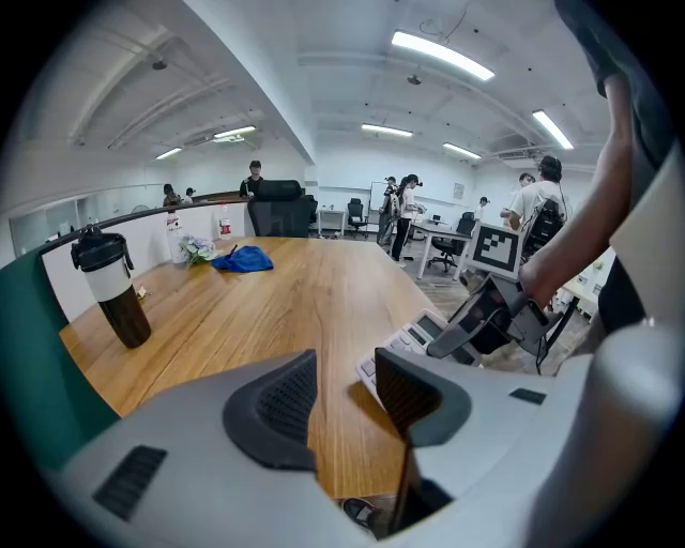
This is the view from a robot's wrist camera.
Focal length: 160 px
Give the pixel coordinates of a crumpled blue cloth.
(243, 260)
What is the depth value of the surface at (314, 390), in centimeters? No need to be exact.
10cm
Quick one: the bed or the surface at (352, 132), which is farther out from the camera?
not in frame
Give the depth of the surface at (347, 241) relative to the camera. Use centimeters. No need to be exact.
96cm
